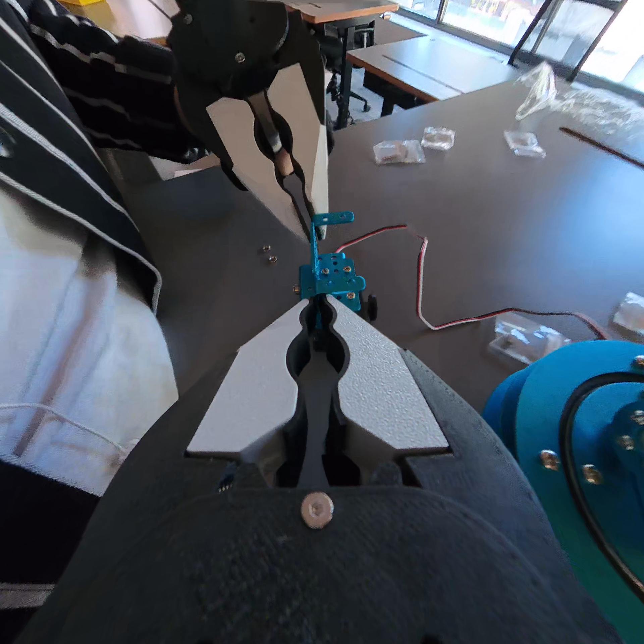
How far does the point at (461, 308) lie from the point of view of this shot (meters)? 0.226 meters
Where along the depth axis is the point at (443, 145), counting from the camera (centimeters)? 35.3 centimeters
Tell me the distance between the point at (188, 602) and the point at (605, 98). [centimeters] 68.8 centimeters
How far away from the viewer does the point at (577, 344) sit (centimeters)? 12.4 centimeters
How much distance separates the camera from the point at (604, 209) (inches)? 11.8 inches
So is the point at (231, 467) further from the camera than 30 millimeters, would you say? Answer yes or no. yes
